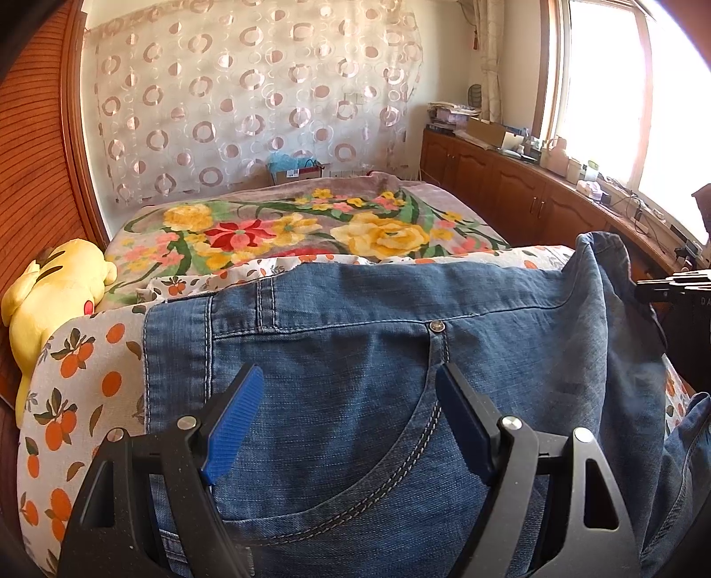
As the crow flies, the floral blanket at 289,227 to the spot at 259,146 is one hundred seven centimetres.
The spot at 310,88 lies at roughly one hundred thirty-four centimetres from the camera.
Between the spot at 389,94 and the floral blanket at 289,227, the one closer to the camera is the floral blanket at 289,227.
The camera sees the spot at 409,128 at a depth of one hundred sixty-nine centimetres.
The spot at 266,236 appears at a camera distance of seventy-eight centimetres.
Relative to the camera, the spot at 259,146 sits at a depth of one hundred forty-nine centimetres.
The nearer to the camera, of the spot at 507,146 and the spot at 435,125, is the spot at 507,146.
